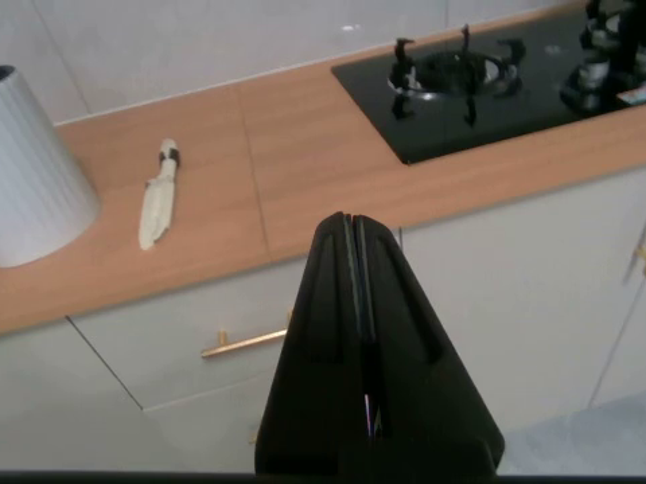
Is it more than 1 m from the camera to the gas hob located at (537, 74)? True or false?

false

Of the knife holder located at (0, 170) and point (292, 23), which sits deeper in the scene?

point (292, 23)

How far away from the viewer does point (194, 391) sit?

0.590 m

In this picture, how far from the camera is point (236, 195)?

0.540 m

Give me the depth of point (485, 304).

0.602 m

